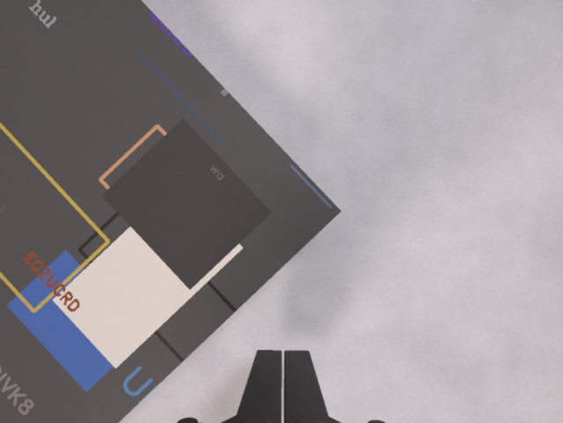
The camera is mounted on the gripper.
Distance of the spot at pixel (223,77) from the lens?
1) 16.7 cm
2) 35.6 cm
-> 1
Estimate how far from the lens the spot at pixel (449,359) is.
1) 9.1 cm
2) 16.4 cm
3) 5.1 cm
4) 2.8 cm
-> 2
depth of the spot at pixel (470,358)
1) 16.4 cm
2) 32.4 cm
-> 1
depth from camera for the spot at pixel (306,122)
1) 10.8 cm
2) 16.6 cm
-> 2
